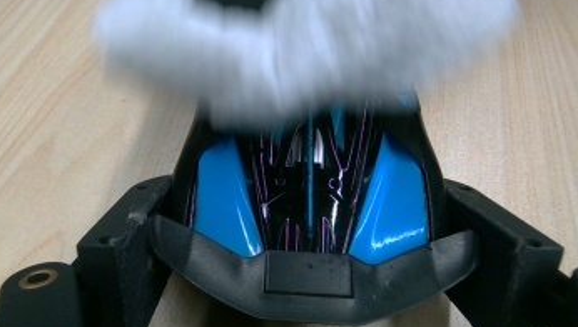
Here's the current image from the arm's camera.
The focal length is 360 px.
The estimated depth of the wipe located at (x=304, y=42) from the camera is 7cm.
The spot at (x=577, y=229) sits 11cm from the camera.
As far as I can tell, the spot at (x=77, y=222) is 11cm from the camera.
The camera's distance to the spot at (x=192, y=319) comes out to 10cm.
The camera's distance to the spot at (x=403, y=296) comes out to 6cm.
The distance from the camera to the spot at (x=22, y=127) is 13cm.
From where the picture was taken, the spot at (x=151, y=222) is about 7cm away.
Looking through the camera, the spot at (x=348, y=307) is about 6cm away.
